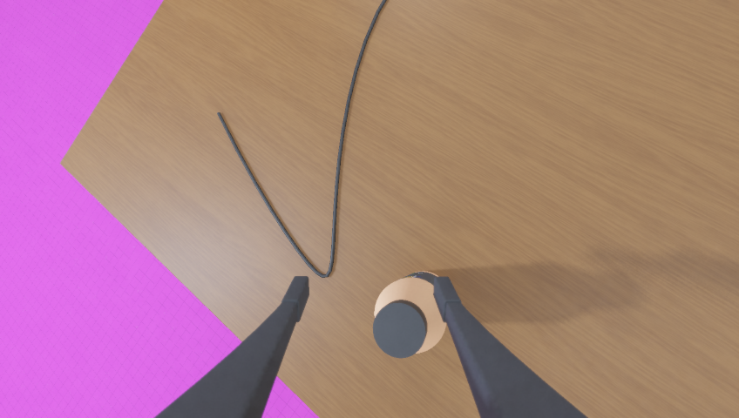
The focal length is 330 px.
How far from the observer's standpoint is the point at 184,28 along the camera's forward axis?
45.0 cm

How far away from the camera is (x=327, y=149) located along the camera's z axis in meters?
0.37

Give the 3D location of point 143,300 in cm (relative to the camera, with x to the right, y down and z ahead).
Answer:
(-79.5, 32.0, 117.7)

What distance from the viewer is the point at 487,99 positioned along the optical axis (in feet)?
1.10

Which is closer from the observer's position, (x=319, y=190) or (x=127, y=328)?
(x=319, y=190)

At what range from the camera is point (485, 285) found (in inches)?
12.41

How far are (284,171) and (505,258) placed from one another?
0.25 metres

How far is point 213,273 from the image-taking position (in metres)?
0.39

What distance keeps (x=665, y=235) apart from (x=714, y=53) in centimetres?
16.6

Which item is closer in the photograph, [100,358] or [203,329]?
[203,329]

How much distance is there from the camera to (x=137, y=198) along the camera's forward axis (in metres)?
0.43

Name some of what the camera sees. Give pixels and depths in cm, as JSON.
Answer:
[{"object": "bottle", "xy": [406, 318], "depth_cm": 18.8}]

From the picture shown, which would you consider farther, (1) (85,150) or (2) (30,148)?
(2) (30,148)

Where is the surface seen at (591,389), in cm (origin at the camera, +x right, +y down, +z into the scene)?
(18.8, 15.3, 28.4)

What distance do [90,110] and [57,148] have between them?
214 millimetres

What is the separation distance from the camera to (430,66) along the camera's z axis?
356 mm

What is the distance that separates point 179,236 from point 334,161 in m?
0.21

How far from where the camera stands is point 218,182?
0.41 m
